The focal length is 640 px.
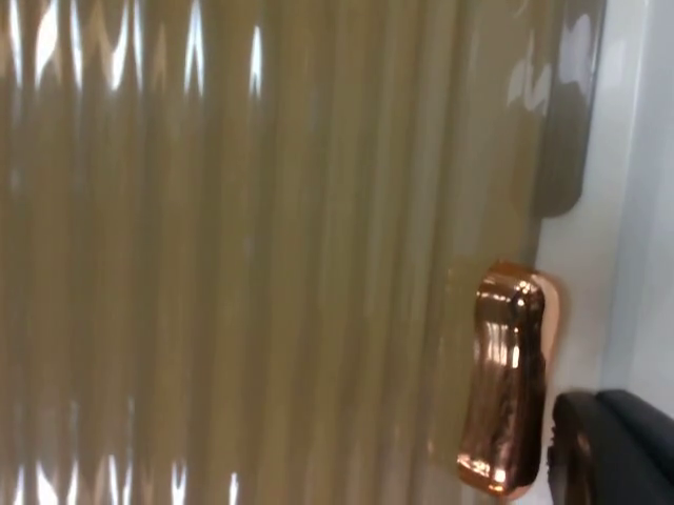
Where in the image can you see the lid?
(233, 254)

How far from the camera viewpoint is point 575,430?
0.376 feet

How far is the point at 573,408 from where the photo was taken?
0.400ft

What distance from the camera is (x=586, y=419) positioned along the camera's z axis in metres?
0.114

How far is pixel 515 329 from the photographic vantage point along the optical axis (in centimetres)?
12.5
